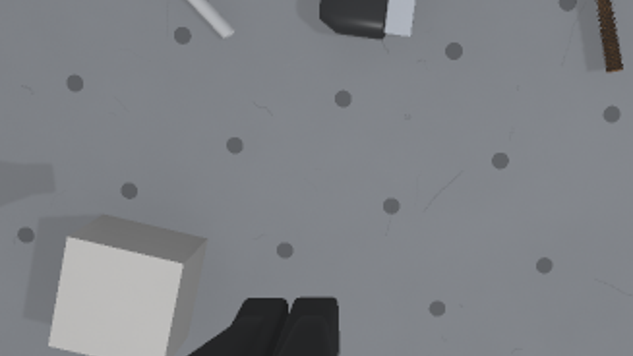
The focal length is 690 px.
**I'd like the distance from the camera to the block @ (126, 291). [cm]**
23.5 cm

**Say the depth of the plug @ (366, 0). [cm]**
21.4 cm

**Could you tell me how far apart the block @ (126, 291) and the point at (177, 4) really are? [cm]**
9.4 cm

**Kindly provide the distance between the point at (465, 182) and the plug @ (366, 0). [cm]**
7.1 cm

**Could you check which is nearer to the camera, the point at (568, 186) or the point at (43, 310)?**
the point at (568, 186)

